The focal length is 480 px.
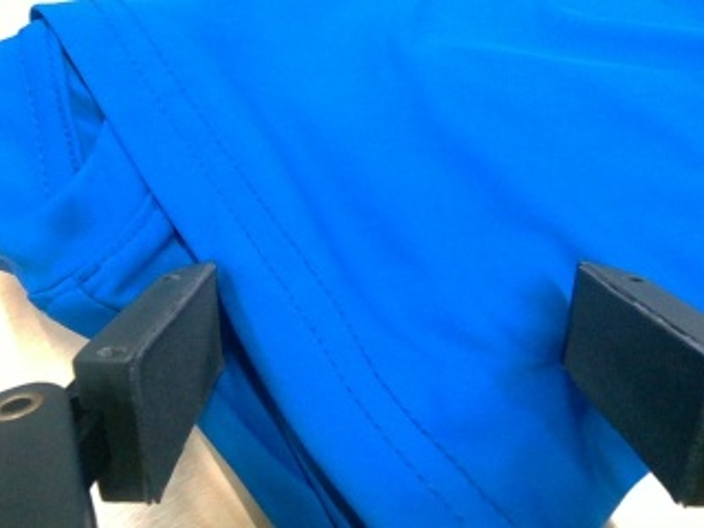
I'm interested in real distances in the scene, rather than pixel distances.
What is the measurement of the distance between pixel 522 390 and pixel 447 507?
0.030 metres

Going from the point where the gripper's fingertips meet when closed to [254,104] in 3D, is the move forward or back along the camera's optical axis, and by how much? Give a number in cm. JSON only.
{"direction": "forward", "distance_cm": 3.0}

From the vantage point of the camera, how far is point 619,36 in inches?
6.55

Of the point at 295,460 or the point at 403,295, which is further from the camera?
the point at 403,295

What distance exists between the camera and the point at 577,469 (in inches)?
3.82

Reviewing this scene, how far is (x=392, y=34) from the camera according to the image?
0.162 m

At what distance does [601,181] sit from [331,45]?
0.096 meters

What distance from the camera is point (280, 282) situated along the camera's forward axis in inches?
4.26

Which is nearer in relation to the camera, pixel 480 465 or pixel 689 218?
pixel 480 465

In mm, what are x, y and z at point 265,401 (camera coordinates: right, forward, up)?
(-18, 100, -29)

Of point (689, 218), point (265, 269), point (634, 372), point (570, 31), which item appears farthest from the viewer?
point (570, 31)

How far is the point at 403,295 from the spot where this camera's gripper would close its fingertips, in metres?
0.006

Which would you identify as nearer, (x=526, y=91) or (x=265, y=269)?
(x=265, y=269)

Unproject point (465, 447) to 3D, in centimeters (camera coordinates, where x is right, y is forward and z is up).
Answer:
(2.3, 9.5, -3.7)

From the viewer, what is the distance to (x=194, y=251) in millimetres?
110

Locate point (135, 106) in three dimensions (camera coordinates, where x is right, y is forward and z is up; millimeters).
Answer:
(-59, 130, 43)

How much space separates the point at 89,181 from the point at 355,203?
66 mm

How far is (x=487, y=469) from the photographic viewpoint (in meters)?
0.094

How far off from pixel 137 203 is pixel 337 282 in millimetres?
53

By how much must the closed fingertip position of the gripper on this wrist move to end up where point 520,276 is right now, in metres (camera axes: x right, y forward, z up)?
(0.034, 0.009, 0.003)

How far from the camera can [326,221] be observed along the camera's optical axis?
126 millimetres

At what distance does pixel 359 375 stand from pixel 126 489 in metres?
0.047

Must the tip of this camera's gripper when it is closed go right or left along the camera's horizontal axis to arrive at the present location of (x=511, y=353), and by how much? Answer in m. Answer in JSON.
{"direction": "right", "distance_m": 0.028}

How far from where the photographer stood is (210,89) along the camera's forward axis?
0.140m

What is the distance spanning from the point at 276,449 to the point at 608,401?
6.4 centimetres

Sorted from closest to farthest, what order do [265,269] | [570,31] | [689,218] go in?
[265,269], [689,218], [570,31]

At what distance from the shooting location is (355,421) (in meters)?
0.095
